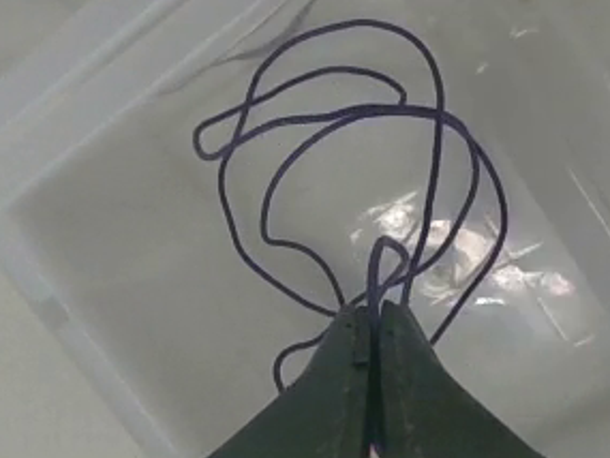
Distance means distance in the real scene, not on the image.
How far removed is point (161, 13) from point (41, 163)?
0.044 metres

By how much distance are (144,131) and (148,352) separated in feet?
0.258

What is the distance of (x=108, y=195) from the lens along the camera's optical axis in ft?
0.717

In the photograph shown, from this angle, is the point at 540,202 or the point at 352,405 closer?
the point at 352,405

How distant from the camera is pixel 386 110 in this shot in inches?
9.19

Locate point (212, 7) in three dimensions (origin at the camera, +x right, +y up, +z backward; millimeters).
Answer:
(-17, 42, -161)

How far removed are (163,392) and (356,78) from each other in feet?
0.325

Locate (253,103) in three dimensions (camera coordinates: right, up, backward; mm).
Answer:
(-14, 36, -245)

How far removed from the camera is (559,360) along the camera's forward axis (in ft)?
0.793

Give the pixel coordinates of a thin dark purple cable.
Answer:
(360, 161)

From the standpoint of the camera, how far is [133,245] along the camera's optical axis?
0.218 m

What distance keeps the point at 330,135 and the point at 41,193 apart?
0.085 meters

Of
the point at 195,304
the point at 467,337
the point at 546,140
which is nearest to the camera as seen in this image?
the point at 546,140

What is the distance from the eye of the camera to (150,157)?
246mm

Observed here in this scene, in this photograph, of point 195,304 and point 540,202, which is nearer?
point 540,202

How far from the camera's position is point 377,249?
24.3 cm

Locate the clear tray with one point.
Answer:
[125, 41]

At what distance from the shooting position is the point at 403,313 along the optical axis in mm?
137

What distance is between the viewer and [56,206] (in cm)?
19.8
